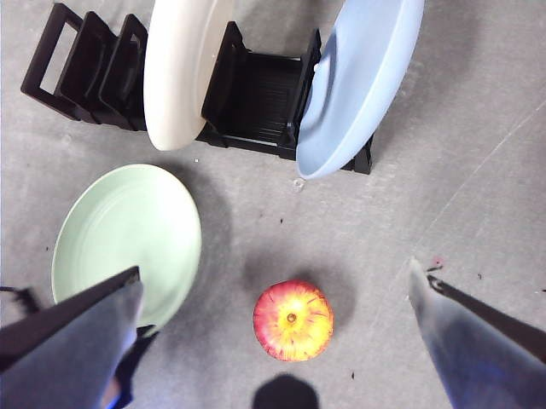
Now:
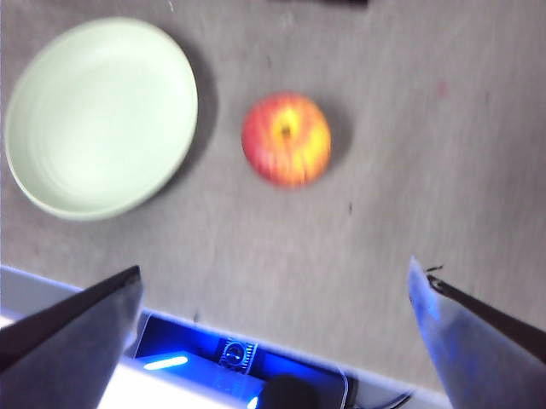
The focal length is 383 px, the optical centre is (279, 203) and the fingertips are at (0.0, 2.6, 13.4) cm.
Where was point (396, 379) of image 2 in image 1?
out of view
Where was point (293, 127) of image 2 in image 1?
[299, 315]
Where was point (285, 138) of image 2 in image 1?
[292, 323]
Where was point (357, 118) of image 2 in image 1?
[359, 286]
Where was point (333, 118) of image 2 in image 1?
[338, 283]
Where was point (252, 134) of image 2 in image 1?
[262, 320]
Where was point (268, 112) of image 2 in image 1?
[276, 301]
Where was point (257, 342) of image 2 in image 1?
out of view
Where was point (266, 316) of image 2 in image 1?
out of view
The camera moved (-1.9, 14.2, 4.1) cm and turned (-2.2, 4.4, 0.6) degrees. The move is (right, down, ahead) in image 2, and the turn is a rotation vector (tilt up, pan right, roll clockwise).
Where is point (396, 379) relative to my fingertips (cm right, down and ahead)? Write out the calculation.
Same point in image 1: out of view, so can't triangulate
Depth ≈ 29.8 cm
Right of the camera = (x − centre x) × depth ÷ focal length = (396 − 279) × 29.8 ÷ 383 = 9.1 cm
Down from the camera = (y − centre y) × depth ÷ focal length = (379 − 203) × 29.8 ÷ 383 = 13.7 cm
From the fingertips = (right, down, depth) − fingertips = (9.1, 13.7, 29.8) − (0.0, 2.6, 13.4) = (9.1, 11.1, 16.4) cm
Between the fingers? no
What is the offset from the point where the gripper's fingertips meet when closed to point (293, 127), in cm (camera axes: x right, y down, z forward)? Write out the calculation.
Same point in image 1: (299, 315)
Lens distortion: small
Without the rotation = (299, 315) rotated by (2.2, -4.4, -0.6) degrees = (271, 299)
Shift in y = 299 − 127 = 172 px
Pixels from centre = 299 − 203 = 96 px
Depth = (focal length × move down − pixels from centre × move ahead) ÷ shift = (383 × 14.2 − 96 × 4.1) ÷ 172 = (5438.6 − 393.6) ÷ 172 = 5045 ÷ 172 = 29.3 cm
Right of the camera = (x − centre x) × depth ÷ focal length = (293 − 279) × 29.3 ÷ 383 = 1.1 cm
Down from the camera = (y − centre y) × depth ÷ focal length = (127 − 203) × 29.3 ÷ 383 = -5.8 cm
From the fingertips = (right, down, depth) − fingertips = (1.1, -5.8, 29.3) − (0.0, 2.6, 13.4) = (1.1, -8.4, 15.9) cm
Between the fingers? no
